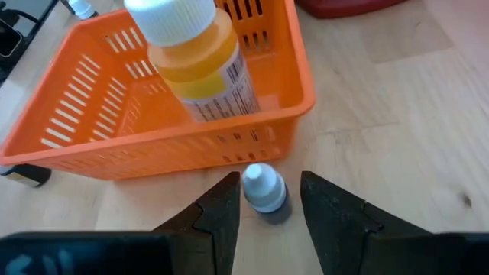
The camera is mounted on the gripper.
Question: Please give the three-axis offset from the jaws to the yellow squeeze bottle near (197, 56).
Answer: left 2.7 centimeters, up 5.2 centimeters and back 0.6 centimeters

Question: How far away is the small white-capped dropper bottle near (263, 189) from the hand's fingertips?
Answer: approximately 1.6 centimeters

